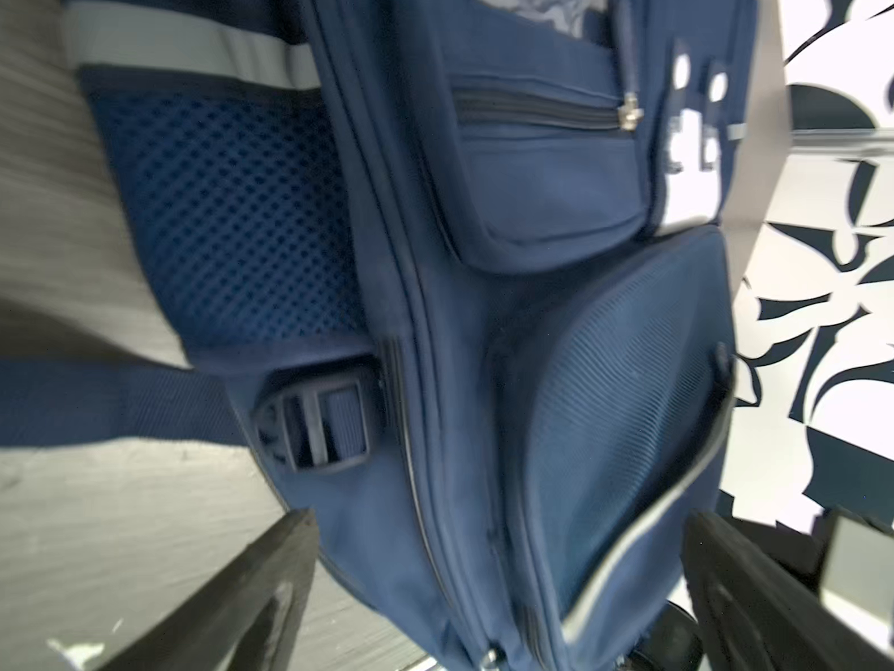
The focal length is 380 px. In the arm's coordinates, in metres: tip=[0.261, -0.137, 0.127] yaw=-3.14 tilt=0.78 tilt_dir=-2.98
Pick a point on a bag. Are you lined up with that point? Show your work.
Bag: pixel (422, 183)
Spot straight below the gripper: (423, 477)
Offset right in the picture ≈ 0.010 m
Offset up in the picture ≈ 0.077 m
Picture right, in the arm's axes = (cos(yaw), sin(yaw)) = (cos(-3.14), sin(-3.14)) = (-1.000, -0.002)
Picture up, in the arm's axes = (-sin(yaw), cos(yaw)) = (0.002, -1.000)
Move = offset right × picture right + offset up × picture up = 0.010 × (-1.000, -0.002) + 0.077 × (0.002, -1.000) = (-0.010, -0.077) m
Target = tip + move = (0.261, -0.137) + (-0.010, -0.077) = (0.251, -0.214) m
Distance to move = √((-0.010)² + (-0.077)²) = 0.078 m
Lined up (within 0.02 m)? 0.078 ≥ 0.02, so no
